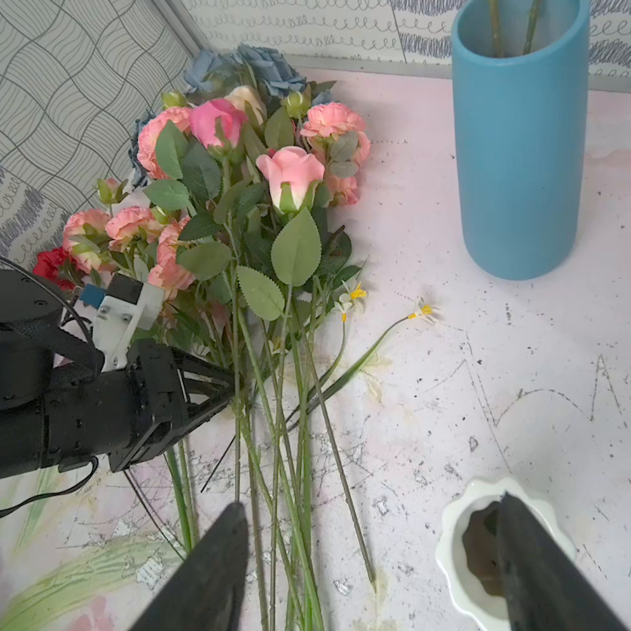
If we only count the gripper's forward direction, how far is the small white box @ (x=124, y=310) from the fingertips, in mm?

Ignoring sideways offset, the small white box @ (x=124, y=310) is ahead of the fingertips along the gripper's pointing direction by 248 mm.

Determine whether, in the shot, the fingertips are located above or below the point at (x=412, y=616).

The fingertips appear above the point at (x=412, y=616) in the shot.

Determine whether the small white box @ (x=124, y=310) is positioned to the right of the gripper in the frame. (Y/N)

N

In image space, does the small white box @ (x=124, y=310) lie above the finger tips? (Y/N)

Y.

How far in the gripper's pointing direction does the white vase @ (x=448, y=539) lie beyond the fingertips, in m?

The along-axis distance from the fingertips to the white vase @ (x=448, y=539) works out to 0.048 m.

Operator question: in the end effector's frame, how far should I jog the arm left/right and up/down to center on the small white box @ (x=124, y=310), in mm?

To line the gripper up with the small white box @ (x=124, y=310) in its own frame, it should move 208 mm left and 95 mm down.

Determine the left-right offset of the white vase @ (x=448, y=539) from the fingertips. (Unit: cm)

The side-to-side move that centers the gripper on the white vase @ (x=448, y=539) is 3.2 cm right.

